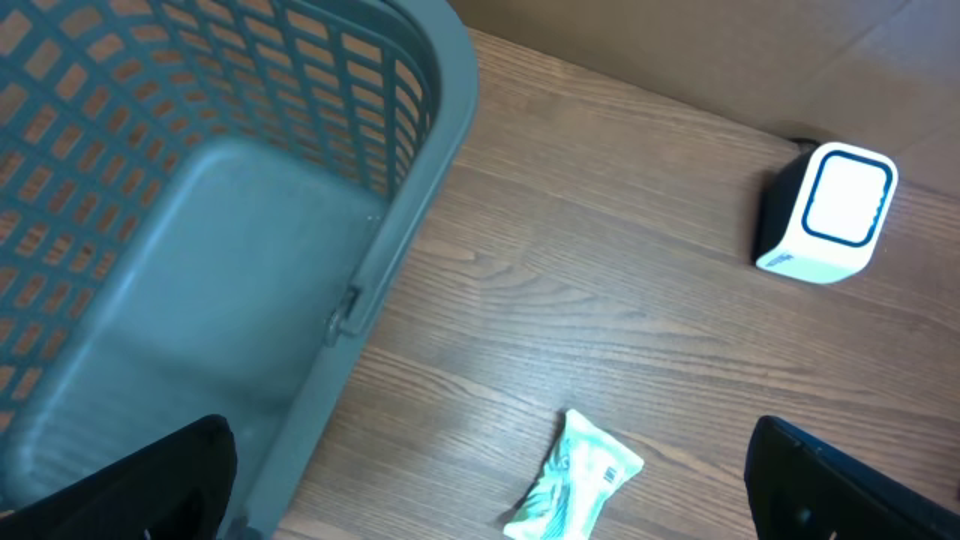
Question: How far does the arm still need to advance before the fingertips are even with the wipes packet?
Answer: about 24.7 centimeters

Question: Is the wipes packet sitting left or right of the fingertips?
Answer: right

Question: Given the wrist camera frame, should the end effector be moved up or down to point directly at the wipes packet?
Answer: down

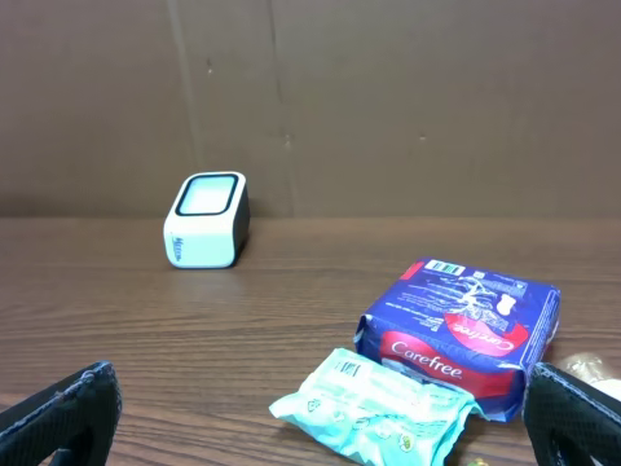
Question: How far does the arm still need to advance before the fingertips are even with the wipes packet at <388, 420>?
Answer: about 12.4 centimeters

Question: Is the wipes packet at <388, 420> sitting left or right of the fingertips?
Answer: right

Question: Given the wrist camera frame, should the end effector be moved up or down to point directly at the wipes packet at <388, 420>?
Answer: down

